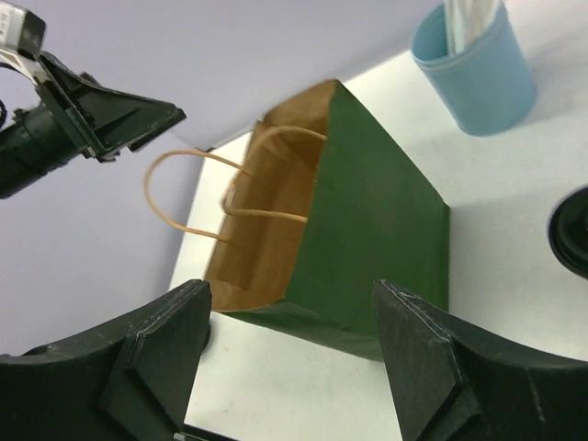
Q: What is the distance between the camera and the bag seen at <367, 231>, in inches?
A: The bag seen at <367, 231> sits about 12.6 in away.
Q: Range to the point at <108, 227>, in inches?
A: It's about 35.2 in away.
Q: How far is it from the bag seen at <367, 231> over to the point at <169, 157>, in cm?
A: Around 87.6 cm, point to point.
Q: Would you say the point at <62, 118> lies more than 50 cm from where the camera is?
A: Nope.
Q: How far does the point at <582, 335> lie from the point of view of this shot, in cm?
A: 34.0 cm or so.
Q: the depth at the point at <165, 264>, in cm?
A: Around 98.9 cm.
